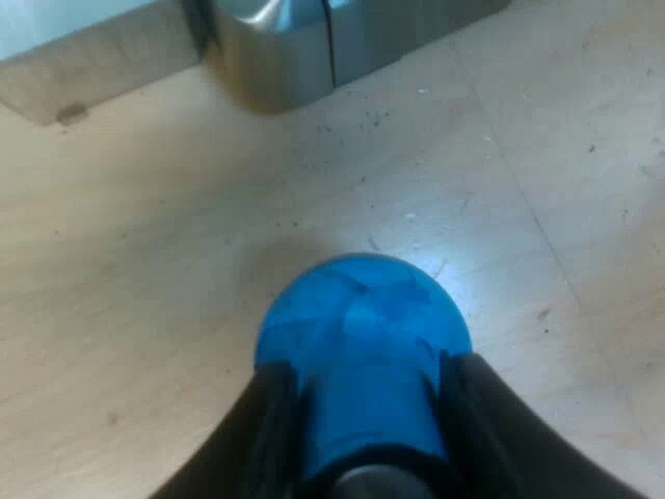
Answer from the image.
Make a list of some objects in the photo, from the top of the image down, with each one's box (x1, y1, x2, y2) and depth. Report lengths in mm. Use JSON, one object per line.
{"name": "metal block", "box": [0, 0, 206, 125], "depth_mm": 152}
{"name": "metal block", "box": [213, 0, 335, 111], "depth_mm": 158}
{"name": "metal block", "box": [324, 0, 510, 85], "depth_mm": 168}

